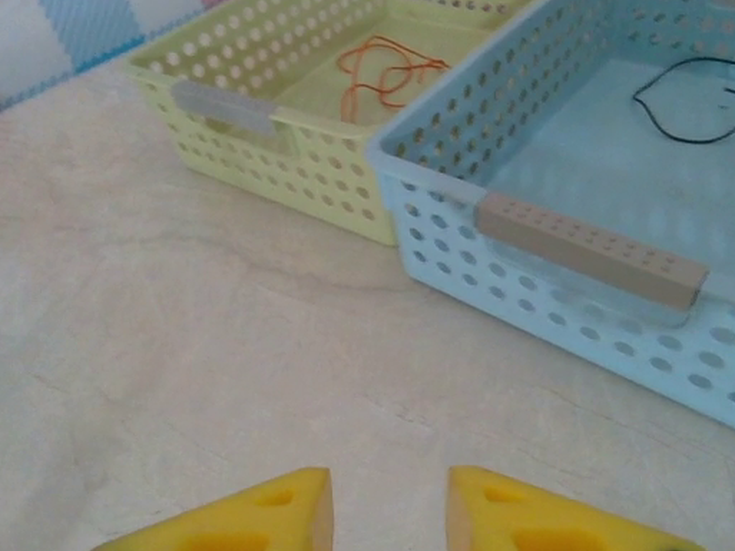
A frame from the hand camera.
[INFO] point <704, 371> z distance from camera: 20.4 cm
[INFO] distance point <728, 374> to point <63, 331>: 32.2 cm
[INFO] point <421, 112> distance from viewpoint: 26.5 cm
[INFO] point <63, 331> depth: 31.6 cm
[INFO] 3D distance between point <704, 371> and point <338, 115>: 30.9 cm
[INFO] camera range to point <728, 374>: 19.7 cm
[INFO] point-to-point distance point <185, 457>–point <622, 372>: 19.4 cm
